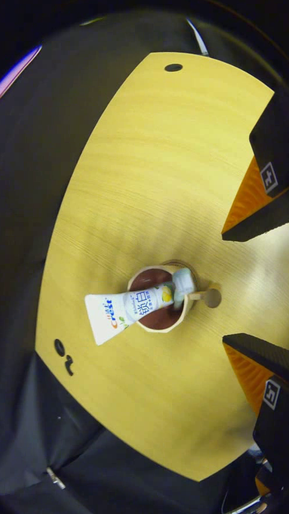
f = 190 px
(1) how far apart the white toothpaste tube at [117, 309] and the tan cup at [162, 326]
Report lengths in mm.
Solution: 69
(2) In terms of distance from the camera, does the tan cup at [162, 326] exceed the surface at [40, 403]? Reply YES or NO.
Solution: NO.
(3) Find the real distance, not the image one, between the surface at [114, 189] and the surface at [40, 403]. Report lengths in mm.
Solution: 740
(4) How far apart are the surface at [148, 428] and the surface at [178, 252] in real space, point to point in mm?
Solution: 436
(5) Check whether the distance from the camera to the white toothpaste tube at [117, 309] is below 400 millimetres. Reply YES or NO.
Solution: YES.
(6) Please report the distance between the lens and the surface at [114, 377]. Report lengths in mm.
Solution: 357
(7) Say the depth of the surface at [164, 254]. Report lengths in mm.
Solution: 312
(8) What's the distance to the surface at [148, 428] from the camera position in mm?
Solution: 320
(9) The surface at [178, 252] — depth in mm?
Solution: 301
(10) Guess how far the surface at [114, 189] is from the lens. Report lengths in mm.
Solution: 358
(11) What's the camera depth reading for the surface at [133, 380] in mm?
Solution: 336
